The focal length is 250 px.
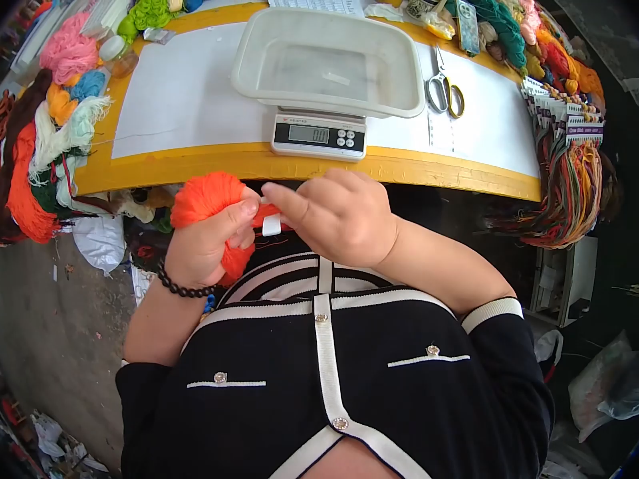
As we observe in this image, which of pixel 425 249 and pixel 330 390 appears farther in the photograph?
pixel 425 249

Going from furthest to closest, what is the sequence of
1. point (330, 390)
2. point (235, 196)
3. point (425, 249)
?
point (425, 249) → point (235, 196) → point (330, 390)

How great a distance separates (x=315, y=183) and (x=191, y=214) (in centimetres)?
11.7

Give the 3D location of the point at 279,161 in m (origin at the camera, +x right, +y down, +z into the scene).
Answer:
(-0.066, -0.129, 0.393)

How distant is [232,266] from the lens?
25.6 centimetres

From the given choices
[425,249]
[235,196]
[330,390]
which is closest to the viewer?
[330,390]

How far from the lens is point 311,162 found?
0.399 meters

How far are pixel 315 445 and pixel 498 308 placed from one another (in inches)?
9.86

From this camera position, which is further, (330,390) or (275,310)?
(275,310)

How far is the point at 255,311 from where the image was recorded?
0.244 m

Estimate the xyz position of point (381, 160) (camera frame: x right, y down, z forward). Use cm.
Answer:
(10.9, -13.9, 41.5)

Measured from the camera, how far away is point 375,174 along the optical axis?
412 mm

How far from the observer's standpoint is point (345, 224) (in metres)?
0.195

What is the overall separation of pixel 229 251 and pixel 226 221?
0.044 m

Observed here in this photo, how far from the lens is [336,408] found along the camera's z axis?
164 mm

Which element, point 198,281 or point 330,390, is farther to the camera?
point 198,281

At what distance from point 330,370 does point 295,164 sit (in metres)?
0.316

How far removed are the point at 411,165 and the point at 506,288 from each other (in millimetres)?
270

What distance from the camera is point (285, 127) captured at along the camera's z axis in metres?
0.366

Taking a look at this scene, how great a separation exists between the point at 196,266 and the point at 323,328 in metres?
0.132

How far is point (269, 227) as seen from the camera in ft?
0.674

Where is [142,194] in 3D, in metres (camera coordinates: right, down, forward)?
(-0.526, -0.135, 0.593)

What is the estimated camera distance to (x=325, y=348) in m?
0.207
